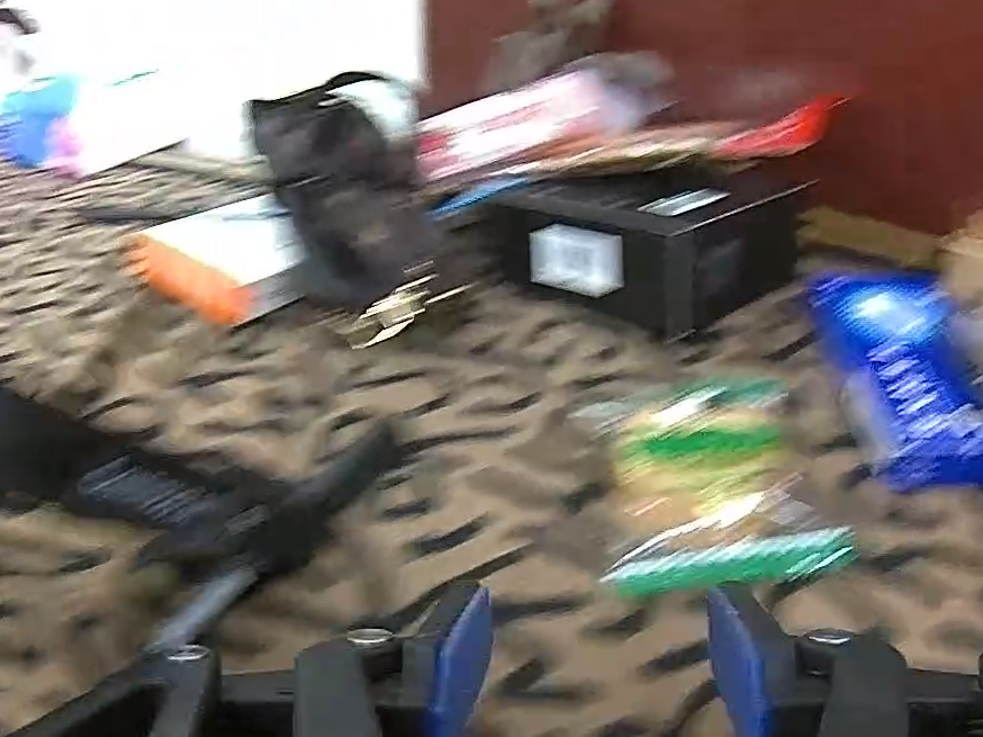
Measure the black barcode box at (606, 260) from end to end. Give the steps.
Real span ~ 13.1 cm
Edge pixels: (501, 271), (798, 241)
Apparent span = sqrt((798 - 501)**2 + (271 - 241)**2) = 299 px
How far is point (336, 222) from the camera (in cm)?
31.4
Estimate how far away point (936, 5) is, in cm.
32.8
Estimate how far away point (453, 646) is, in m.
0.102
